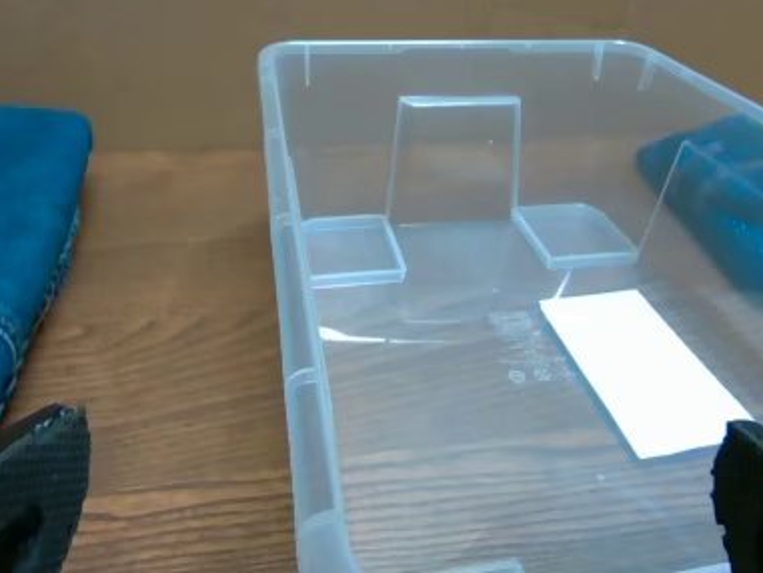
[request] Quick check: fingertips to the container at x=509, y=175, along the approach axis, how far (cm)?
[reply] Roughly 37.9 centimetres.
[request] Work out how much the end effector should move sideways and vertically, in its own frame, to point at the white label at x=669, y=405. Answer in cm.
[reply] The gripper should go 14.2 centimetres to the right and 16.8 centimetres down.
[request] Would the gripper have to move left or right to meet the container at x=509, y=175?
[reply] The answer is right.
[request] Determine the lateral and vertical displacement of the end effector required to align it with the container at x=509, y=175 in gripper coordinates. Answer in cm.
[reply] The in-plane displacement from the gripper axis to the container at x=509, y=175 amounts to 8.2 centimetres to the right and 11.6 centimetres down.
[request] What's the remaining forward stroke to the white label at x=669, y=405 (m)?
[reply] 0.191 metres forward.
